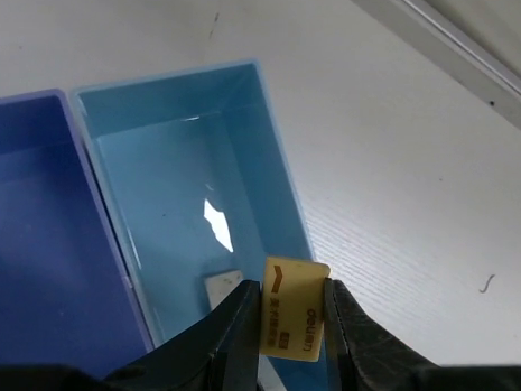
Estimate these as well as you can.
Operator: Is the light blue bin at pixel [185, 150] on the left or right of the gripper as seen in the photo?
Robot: left
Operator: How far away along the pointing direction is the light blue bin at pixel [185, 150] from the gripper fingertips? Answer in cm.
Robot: ~10.7 cm
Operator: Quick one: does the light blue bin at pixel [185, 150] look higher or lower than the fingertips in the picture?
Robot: higher
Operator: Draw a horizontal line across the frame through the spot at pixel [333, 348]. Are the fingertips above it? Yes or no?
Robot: yes
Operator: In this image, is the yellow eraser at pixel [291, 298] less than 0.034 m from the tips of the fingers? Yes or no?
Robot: yes
